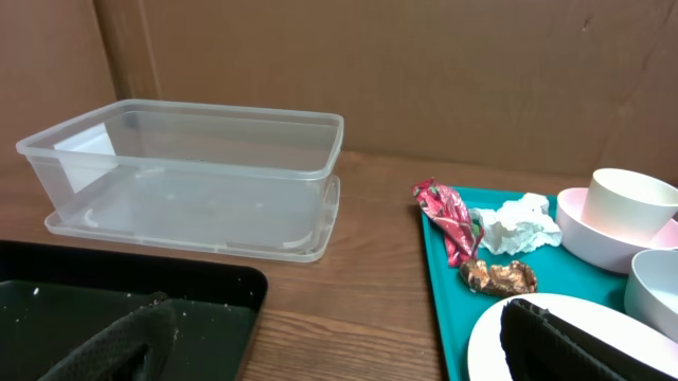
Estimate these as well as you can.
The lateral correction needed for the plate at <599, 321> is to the right.
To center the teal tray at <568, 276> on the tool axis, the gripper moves 238 millimetres to the right and 164 millimetres down.
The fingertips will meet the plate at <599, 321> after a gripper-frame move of 214 millimetres to the right, 148 millimetres down and 135 millimetres forward.
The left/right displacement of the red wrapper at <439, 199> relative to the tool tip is 124 millimetres to the right.
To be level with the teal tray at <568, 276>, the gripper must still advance 210 millimetres.
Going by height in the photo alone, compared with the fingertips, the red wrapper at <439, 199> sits higher.
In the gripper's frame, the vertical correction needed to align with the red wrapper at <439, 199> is 128 millimetres down.
